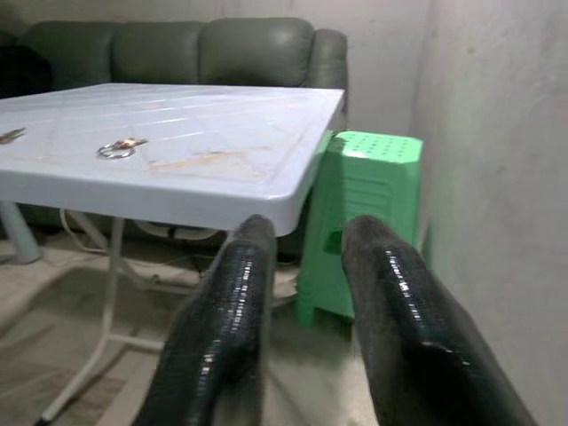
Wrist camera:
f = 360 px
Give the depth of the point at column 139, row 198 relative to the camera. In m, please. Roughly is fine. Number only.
0.35
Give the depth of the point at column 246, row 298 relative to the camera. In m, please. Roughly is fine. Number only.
0.06
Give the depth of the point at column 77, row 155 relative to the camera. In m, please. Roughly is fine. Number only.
0.42
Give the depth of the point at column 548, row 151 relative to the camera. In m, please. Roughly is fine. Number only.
0.47
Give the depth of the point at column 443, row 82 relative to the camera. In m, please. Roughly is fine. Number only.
1.08
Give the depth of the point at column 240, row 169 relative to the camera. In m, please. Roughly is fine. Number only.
0.39
